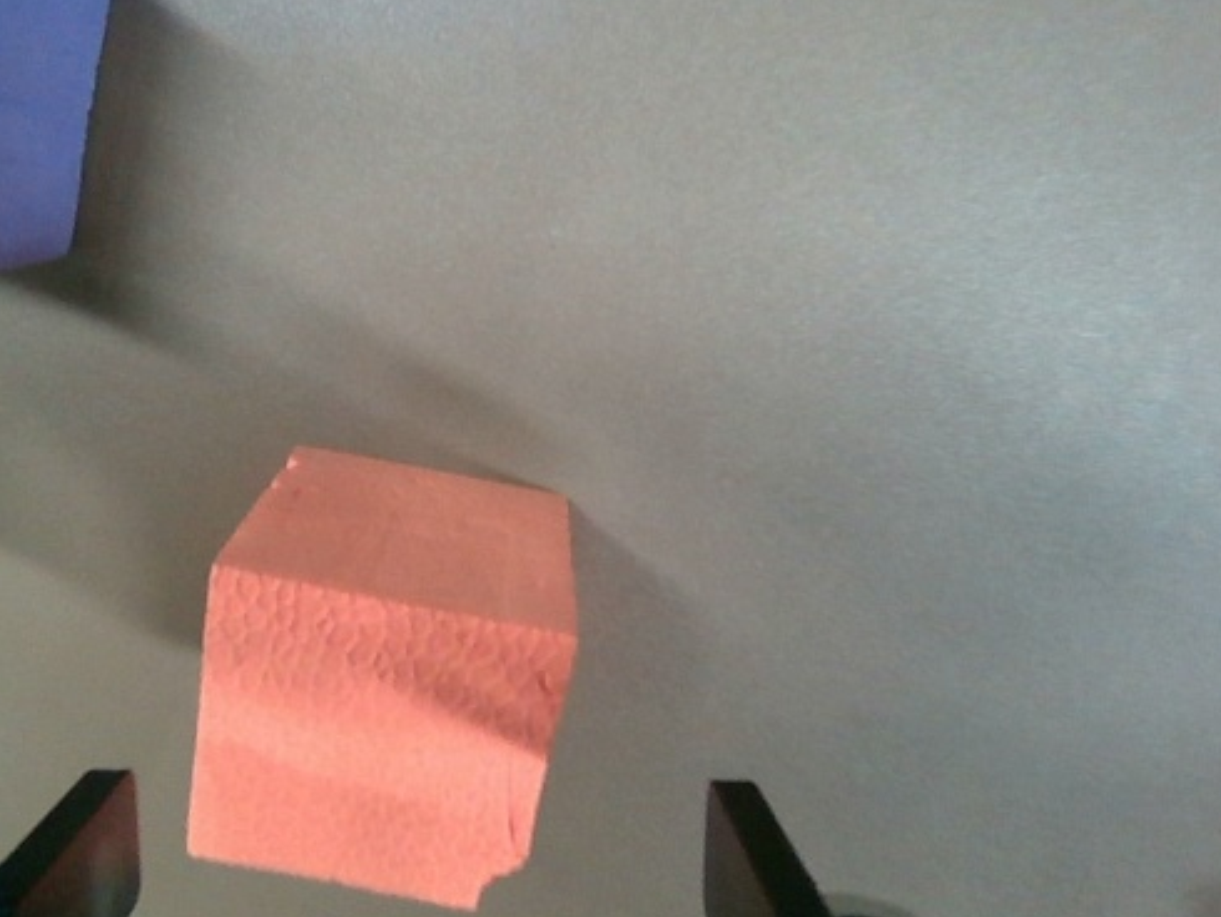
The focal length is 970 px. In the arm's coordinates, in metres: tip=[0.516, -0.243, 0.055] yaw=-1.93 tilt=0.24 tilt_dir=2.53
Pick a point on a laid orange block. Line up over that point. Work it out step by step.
Laid orange block: at (389, 626)
Going straight down, the gripper lands at: (424, 824)
Offset right in the image ≈ -0.003 m
Offset up in the image ≈ 0.037 m
Image right, in the arm's axes = (cos(yaw), sin(yaw)) = (cos(-1.93), sin(-1.93)) = (-0.352, -0.936)
Image up, in the arm's axes = (-sin(yaw), cos(yaw)) = (0.936, -0.352)
Move = offset right × image right + offset up × image up = -0.003 × (-0.352, -0.936) + 0.037 × (0.936, -0.352) = (0.036, -0.010) m
New position = tip + move = (0.516, -0.243) + (0.036, -0.010) = (0.552, -0.253) m
Distance to move = √(0.036² + (-0.010)²) = 0.037 m
Lined up already (within 0.02 m)? 0.037 ≥ 0.02, so no
